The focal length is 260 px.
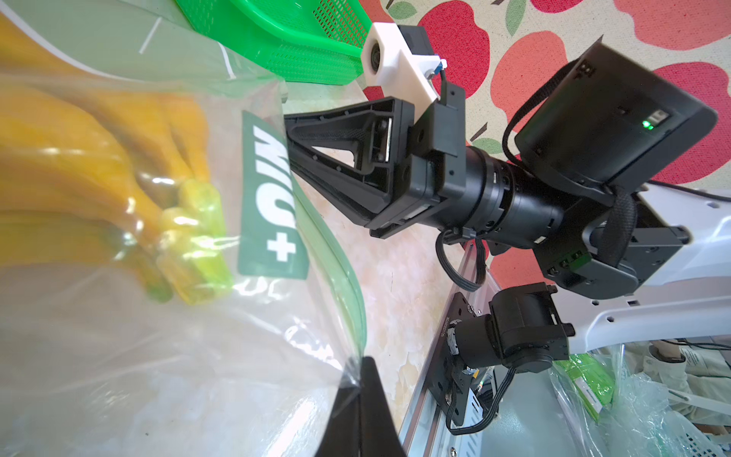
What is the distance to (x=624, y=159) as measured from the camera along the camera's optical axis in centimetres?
12.9

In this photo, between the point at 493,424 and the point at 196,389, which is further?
the point at 493,424

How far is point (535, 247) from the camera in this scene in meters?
0.184

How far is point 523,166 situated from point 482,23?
464 millimetres

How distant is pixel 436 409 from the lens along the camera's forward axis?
31.6 cm

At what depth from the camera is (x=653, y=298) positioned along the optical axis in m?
0.253

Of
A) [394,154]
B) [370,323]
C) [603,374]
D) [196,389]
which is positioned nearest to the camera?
[394,154]

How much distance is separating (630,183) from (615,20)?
45.8cm

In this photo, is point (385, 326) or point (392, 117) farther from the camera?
point (385, 326)

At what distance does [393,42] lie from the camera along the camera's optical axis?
0.542 ft

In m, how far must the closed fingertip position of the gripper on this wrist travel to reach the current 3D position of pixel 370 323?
0.215

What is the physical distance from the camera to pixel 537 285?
31.9 centimetres

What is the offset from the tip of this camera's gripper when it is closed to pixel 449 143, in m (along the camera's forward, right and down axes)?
(0.029, 0.042, -0.088)

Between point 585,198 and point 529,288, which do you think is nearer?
point 585,198

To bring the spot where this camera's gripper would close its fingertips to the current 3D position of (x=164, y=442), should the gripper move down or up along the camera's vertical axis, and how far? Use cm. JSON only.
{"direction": "down", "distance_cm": 7.0}

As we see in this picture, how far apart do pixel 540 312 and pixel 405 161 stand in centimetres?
28.5

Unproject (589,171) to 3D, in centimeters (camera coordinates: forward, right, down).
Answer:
(13.9, 12.4, -2.7)

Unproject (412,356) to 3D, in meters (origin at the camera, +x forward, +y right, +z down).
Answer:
(0.326, 0.063, 0.158)

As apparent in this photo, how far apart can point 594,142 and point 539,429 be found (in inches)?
21.97

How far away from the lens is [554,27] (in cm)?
43.4

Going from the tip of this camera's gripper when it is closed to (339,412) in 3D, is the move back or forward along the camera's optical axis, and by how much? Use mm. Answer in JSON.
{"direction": "back", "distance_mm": 28}

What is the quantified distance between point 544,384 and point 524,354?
0.400m

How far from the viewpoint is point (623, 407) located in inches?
22.82

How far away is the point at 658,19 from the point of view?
1.237ft

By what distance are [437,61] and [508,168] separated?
0.267 feet

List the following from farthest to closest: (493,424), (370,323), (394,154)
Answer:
(493,424), (370,323), (394,154)

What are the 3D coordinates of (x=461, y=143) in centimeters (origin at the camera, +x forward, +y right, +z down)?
(12.5, 4.9, -3.7)
